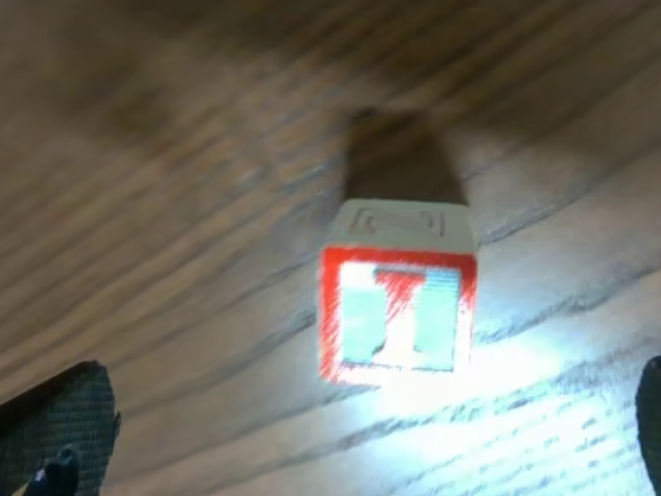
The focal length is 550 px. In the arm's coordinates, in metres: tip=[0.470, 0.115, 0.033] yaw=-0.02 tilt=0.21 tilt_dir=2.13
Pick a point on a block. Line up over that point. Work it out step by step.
Block: pixel (398, 252)
Going straight down, the gripper lands at: (372, 363)
Offset right in the image: about 0.005 m
Offset up in the image: about 0.023 m
Image right, in the arm's axes = (cos(yaw), sin(yaw)) = (cos(-0.02), sin(-0.02)) = (1.000, -0.020)
Image up, in the arm's axes = (-sin(yaw), cos(yaw)) = (0.020, 1.000)
Move = offset right * image right + offset up * image up = 0.005 * (1.000, -0.020) + 0.023 * (0.020, 1.000) = (0.005, 0.023) m
New position = tip + move = (0.470, 0.115) + (0.005, 0.023) = (0.475, 0.138) m
Distance to move = sqrt(0.005^2 + 0.023^2) = 0.024 m
Lined up before moving (within 0.02 m)? 0.024 >= 0.02, so no
